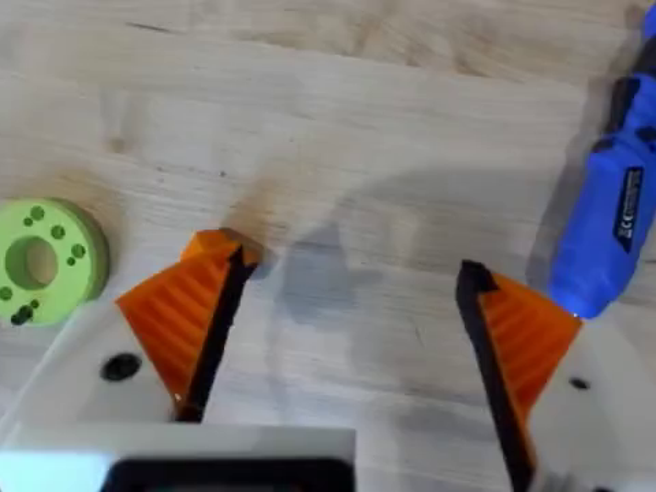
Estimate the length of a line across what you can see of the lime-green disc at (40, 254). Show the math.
Physical size ≈ 8.6 cm
Edges: (40, 200), (40, 324)
Size in the image = 324 - 200 = 124 px
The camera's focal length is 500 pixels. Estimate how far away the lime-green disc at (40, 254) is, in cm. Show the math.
Distance = focal length × physical size / size in the image = 500 × 8.6 / 124 = 34.7 cm
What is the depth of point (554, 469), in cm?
12.3
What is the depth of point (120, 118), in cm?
35.5
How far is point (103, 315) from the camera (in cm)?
16.7
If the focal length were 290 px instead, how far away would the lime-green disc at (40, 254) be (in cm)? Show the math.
Distance = focal length × physical size / size in the image = 290 × 8.6 / 124 = 20.1 cm
